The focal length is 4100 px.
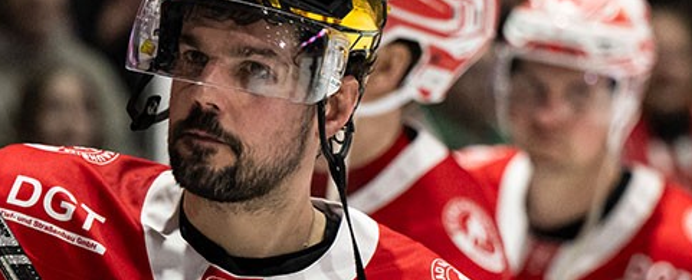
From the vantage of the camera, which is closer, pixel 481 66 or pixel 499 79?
pixel 499 79

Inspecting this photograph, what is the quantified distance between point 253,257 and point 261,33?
24 centimetres

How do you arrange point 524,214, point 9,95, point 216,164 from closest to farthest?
point 216,164, point 524,214, point 9,95

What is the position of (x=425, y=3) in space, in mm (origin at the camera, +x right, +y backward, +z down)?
(108, -5616, -187)

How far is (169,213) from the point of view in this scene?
4.27 m

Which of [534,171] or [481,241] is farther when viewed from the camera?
[534,171]

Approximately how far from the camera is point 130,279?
13.6 ft

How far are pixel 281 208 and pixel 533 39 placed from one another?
3.07m

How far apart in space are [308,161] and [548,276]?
287cm

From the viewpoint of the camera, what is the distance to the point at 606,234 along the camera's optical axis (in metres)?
7.07

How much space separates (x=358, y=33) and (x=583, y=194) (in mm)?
2974

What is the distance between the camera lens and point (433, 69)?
5.68 m

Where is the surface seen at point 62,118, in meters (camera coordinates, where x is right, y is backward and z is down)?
(-0.69, -9.95, -0.05)

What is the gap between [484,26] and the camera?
5.76 metres

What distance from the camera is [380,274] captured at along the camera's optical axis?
419 centimetres

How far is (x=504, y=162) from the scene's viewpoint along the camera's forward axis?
23.5ft

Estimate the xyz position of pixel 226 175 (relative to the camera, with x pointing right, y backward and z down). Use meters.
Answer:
(-0.12, -4.09, 0.04)

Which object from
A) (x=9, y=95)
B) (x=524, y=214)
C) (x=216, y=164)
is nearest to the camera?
(x=216, y=164)

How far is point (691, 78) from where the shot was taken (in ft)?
38.3

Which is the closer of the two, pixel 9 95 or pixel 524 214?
pixel 524 214

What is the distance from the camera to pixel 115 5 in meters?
10.3

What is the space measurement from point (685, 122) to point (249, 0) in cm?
752

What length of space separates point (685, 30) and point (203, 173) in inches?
303
